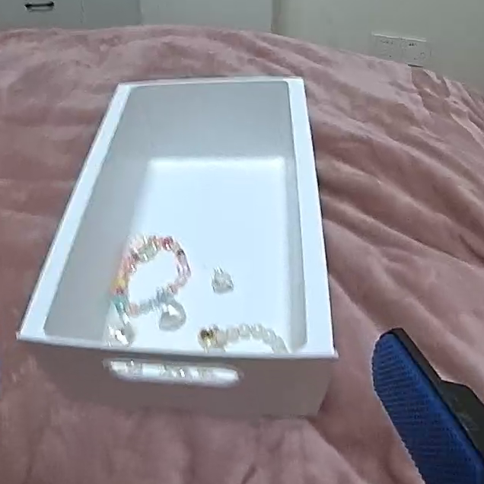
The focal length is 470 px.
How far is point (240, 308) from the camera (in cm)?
37.6
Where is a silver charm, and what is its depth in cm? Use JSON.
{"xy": [170, 312], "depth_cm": 37.8}
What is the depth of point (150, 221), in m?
0.454
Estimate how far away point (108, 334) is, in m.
0.366
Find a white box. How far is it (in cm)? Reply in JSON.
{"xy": [208, 164], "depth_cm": 50.5}
